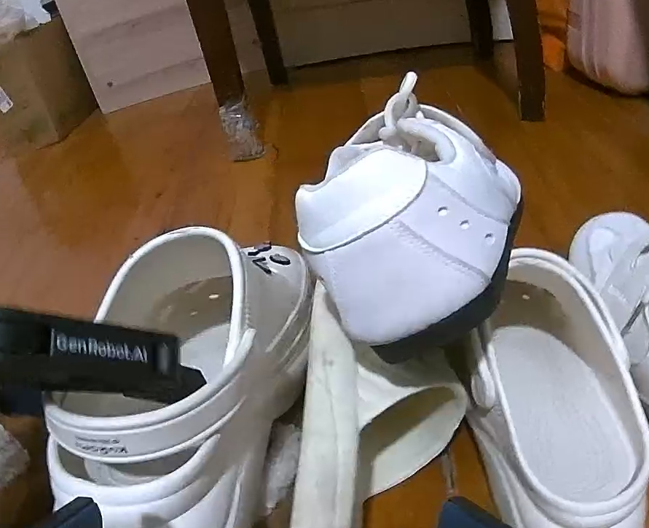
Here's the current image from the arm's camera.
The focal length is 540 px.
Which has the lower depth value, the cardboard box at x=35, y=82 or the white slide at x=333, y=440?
white slide
